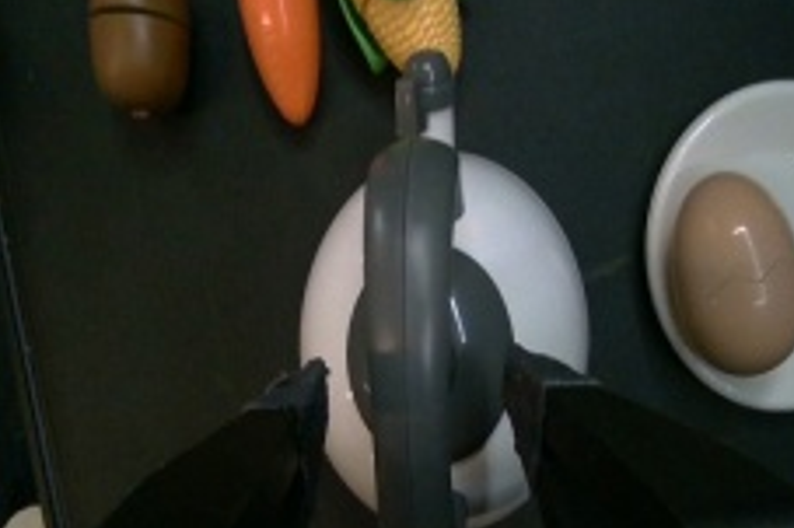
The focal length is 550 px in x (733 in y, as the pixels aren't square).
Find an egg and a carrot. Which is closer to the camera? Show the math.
Egg: at (753, 250), depth ≈ 17.8 cm
Carrot: at (285, 26), depth ≈ 20.3 cm
Depths: 17.8 < 20.3
Closer: egg
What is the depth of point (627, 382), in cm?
22.0
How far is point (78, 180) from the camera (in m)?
0.24
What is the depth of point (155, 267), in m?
0.24
